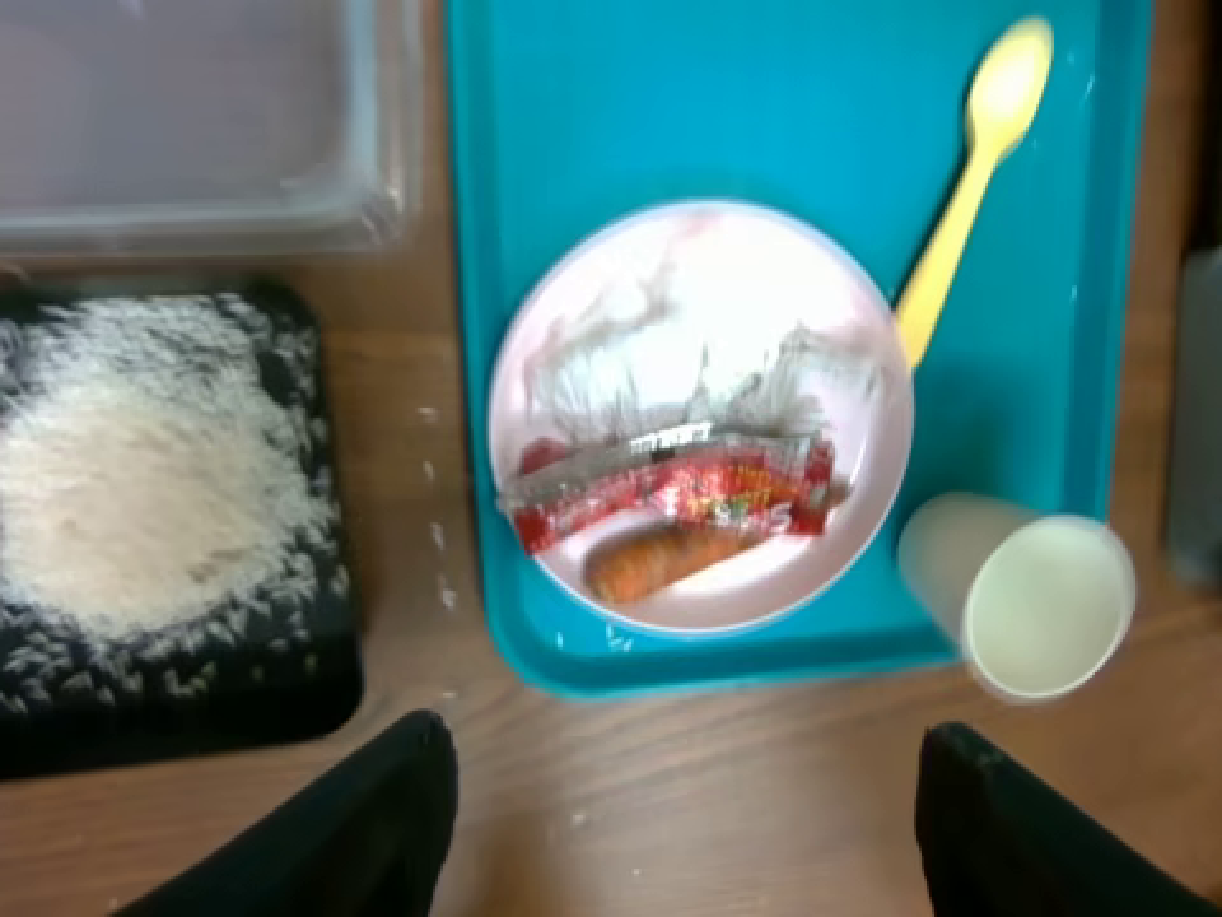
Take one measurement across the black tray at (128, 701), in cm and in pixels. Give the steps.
True span ≈ 19.4 cm
Edge pixels: (100, 296), (119, 762)
Span in the image = √((119 - 100)² + (762 - 296)²) = 466 px
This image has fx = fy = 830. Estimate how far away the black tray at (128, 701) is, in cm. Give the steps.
Depth = focal length · true span / span in the image = 830 · 19.4 / 466 = 34.6 cm
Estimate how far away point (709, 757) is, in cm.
41.3
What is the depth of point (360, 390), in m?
0.35
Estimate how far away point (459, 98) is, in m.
0.32
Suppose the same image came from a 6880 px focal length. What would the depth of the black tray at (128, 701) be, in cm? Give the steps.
Depth = focal length · true span / span in the image = 6880 · 19.4 / 466 = 286.4 cm
